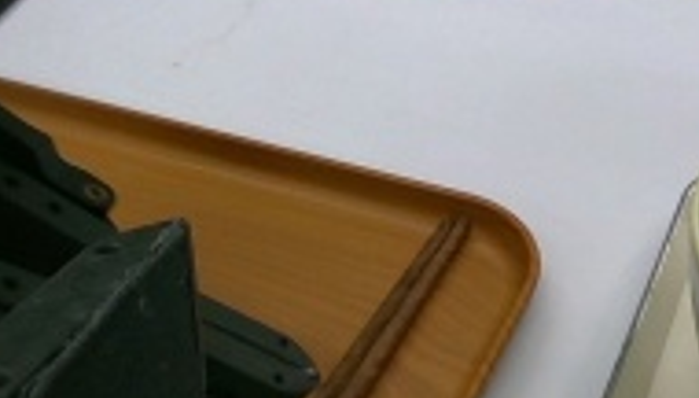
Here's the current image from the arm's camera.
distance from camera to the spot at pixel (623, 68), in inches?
roughly 13.5 inches

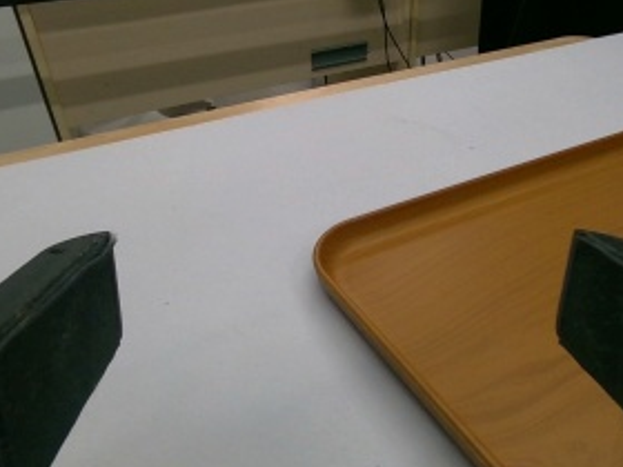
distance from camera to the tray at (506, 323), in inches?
roughly 7.7 inches

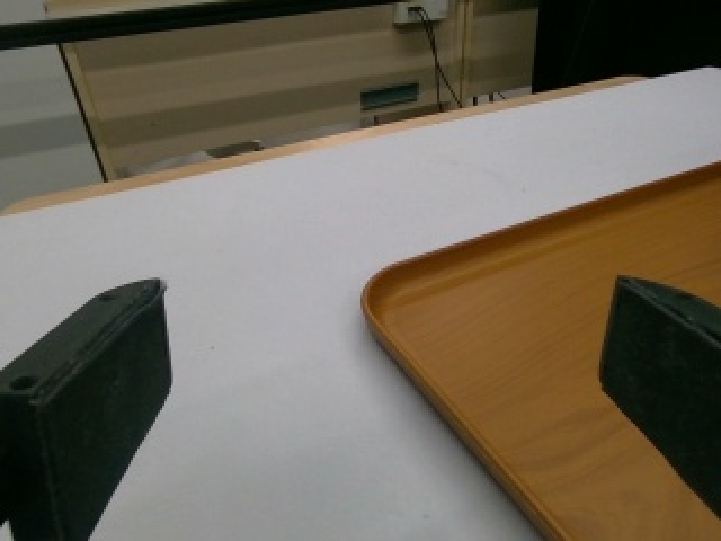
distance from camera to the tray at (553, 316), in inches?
roughly 8.7 inches

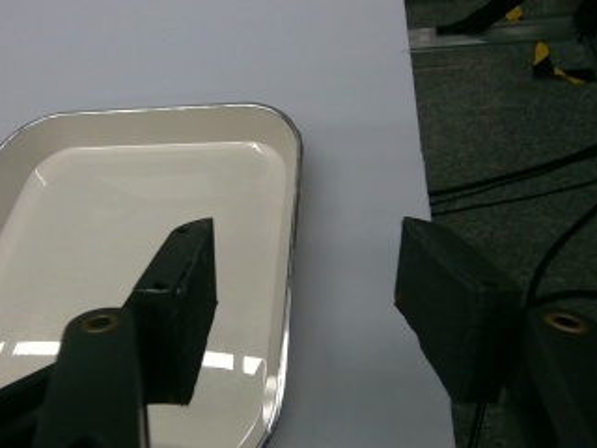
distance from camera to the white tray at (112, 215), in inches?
roughly 7.1 inches

